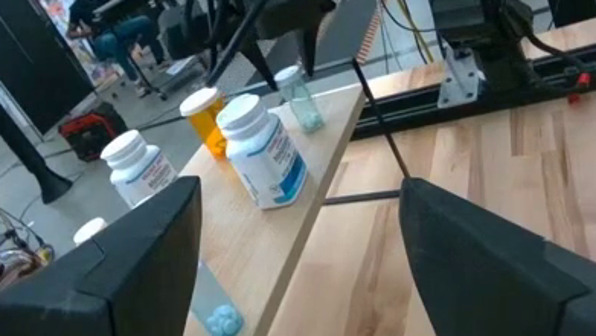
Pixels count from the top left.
Prompt: Which of the white bottle at (x=264, y=158) or the white cap at (x=208, y=98) sits with a smaller gap to the image's lower border?
Response: the white bottle

Prompt: Treating the image as a 2D array with row 0 at the bottom, is the white bottle at (x=264, y=158) in a lower-numbered row than the white cap at (x=208, y=98)?
Response: yes

Prompt: As the camera sees it, are both 'the gripper isn't left of the white cap at (x=208, y=98)' and 'the white cap at (x=208, y=98) isn't right of the gripper' true?
Response: yes

